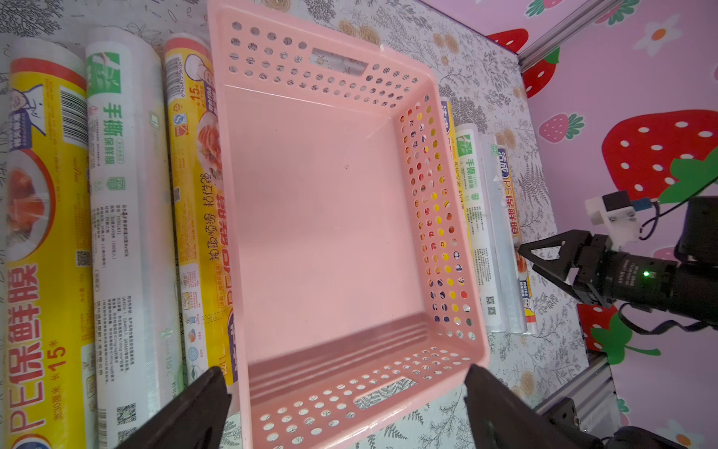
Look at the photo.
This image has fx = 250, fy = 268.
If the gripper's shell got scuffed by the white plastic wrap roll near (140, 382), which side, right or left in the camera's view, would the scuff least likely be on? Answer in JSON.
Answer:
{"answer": "right"}
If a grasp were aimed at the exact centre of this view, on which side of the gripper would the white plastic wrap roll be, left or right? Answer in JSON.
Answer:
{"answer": "left"}
